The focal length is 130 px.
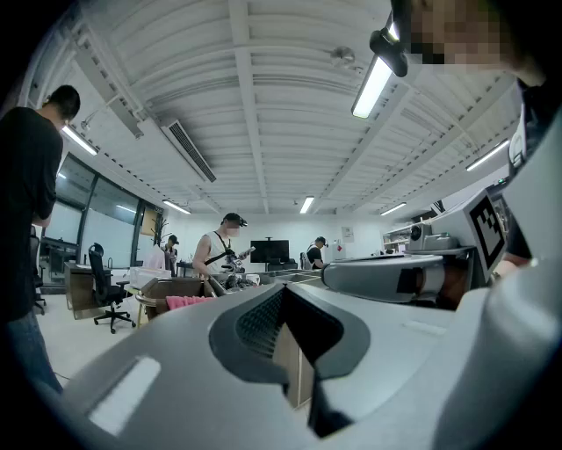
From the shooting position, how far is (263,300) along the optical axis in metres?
0.077

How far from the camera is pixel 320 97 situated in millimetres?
1346

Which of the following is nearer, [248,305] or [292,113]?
[248,305]

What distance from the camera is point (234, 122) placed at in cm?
166.9

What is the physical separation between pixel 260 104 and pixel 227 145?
94.6cm

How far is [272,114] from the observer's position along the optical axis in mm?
1584

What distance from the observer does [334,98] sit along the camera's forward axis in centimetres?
133.5

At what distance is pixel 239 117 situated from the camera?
1.601 metres

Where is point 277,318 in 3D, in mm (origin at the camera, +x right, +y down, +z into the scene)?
(-5, 79, 89)

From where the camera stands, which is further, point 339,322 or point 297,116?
point 297,116

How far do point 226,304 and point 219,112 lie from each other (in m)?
2.268

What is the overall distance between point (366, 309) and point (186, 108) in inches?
96.93

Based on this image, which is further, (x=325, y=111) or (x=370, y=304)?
(x=325, y=111)

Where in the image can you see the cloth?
(189, 301)

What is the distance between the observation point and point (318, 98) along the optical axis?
135.7cm

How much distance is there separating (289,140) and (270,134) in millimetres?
339

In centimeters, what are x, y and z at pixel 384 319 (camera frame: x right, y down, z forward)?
(4.9, 4.9, 4.5)

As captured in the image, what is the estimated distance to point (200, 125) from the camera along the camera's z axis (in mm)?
1601
